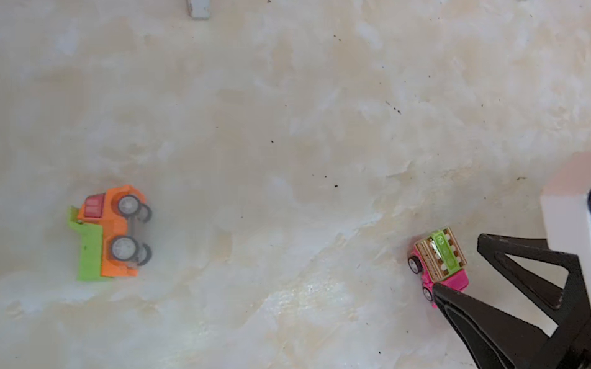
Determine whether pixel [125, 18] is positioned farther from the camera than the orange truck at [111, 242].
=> yep
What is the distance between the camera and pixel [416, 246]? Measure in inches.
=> 11.0 inches
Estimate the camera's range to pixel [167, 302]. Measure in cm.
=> 27.4 centimetres
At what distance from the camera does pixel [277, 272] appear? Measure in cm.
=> 28.5 centimetres
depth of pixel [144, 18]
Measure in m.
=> 0.318 metres
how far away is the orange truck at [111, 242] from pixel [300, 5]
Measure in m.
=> 0.204 metres
